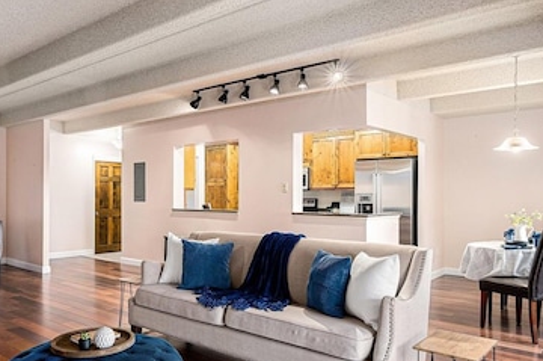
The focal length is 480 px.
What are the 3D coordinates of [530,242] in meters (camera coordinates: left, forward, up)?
(-2.60, 5.10, -0.64)

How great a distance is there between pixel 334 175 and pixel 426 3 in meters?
4.93

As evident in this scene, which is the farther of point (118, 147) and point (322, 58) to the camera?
point (118, 147)

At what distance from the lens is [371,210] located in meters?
7.33

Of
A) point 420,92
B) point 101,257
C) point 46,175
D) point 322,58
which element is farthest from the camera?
point 101,257

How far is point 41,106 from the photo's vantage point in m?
7.21

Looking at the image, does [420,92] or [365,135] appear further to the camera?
[365,135]

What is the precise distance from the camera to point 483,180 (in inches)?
292

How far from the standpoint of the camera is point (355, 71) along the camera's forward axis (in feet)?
16.8

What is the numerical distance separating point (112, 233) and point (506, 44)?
26.4 ft

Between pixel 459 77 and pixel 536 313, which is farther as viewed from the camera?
pixel 459 77

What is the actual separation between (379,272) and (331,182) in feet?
17.5

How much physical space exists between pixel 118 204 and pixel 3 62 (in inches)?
208

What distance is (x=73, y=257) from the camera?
8951 millimetres

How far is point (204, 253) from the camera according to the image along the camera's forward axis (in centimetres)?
386

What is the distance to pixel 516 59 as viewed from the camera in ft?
17.4

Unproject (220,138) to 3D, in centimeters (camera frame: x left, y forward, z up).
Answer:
(75, 692, 61)

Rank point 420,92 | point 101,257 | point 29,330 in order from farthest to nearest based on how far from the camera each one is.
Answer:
point 101,257, point 420,92, point 29,330

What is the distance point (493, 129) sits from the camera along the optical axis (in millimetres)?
7369

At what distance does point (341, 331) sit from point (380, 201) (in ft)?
15.5

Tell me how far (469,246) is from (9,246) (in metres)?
7.35

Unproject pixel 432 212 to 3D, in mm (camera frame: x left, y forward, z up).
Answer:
(-2347, 7308, -479)

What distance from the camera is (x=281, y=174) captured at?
6246mm
